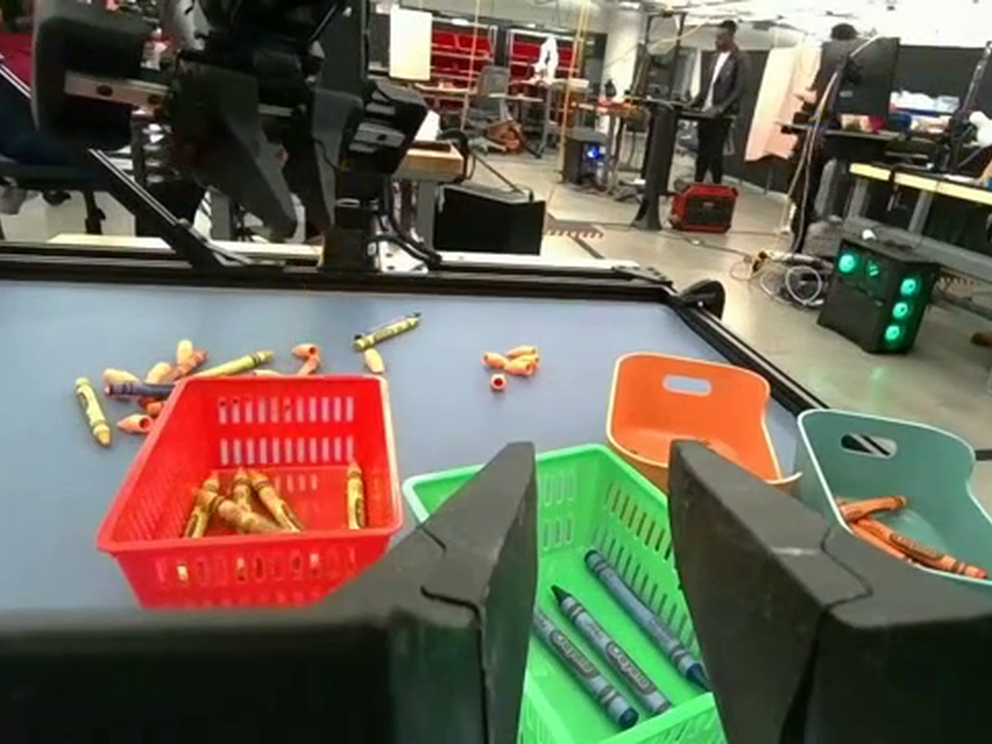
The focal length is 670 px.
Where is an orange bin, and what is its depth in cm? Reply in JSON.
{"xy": [685, 399], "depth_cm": 47.7}
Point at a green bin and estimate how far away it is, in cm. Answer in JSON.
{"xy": [602, 507], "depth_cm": 34.6}
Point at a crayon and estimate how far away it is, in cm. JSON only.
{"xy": [573, 610], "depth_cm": 30.6}
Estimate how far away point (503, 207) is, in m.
2.269
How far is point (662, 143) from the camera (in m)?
5.010
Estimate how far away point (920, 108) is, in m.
4.427
